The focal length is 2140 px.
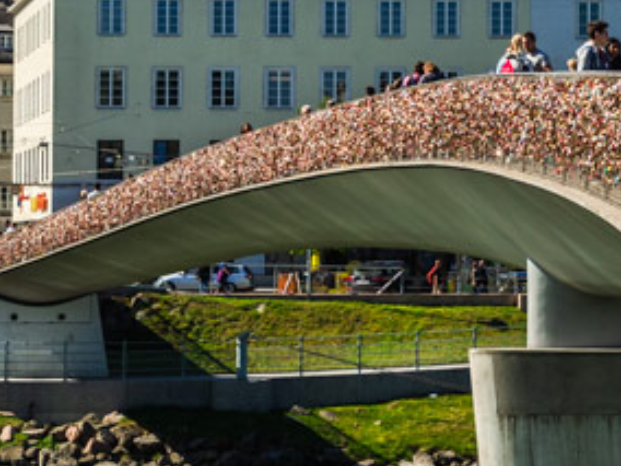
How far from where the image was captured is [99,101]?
6637 cm

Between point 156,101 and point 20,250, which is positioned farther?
point 156,101

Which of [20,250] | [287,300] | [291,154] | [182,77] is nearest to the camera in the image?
[291,154]

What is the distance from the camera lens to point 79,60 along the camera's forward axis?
6640 cm

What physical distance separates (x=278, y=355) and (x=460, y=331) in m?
4.37

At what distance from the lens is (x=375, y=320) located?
50.0 meters

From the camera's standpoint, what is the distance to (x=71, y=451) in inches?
1680

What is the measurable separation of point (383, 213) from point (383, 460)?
445 inches

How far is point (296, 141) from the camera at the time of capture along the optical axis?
3188 cm

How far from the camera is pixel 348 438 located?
4244cm

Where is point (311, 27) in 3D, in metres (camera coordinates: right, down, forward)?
(0.03, -6.34, 66.05)

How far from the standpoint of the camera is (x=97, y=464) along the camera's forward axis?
42148 mm

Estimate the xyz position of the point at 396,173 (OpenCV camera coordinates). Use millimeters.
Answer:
(1126, -769, 27966)

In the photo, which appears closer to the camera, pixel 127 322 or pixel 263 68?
pixel 127 322

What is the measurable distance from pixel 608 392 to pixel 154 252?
21564 mm

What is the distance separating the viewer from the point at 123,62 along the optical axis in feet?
218

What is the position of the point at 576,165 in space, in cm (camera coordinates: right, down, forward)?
(225, -57, 1805)

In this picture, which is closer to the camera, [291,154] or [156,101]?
[291,154]

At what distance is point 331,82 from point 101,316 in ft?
60.7

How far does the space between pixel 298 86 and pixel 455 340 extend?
19.8m

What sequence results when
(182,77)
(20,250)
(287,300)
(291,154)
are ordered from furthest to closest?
(182,77), (287,300), (20,250), (291,154)

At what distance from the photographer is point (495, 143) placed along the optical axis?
2253 cm

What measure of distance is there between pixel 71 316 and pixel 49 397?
2.76m
